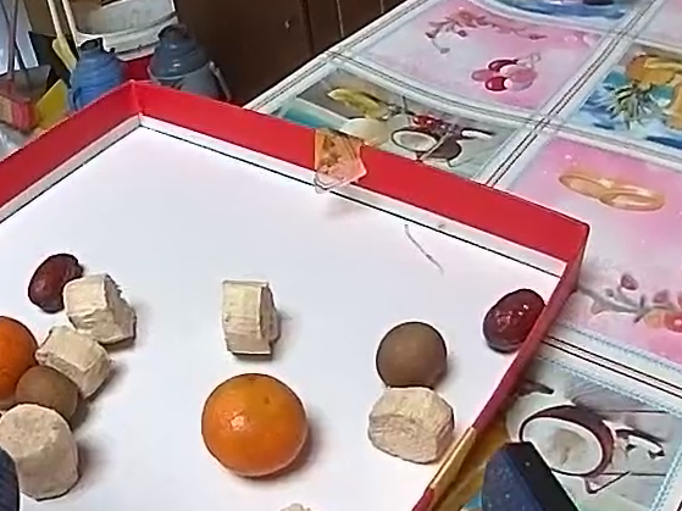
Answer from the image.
> Seen from in front of a backlit sign showing this photo, does the orange seen at column 255, row 418 appear to the right or left of the brown round fruit seen at column 411, row 359?
Left
> To carry something from the brown round fruit seen at column 411, row 359 over to the orange seen at column 255, row 418, which direction in the camera image does the arm travel, left or right?
Left
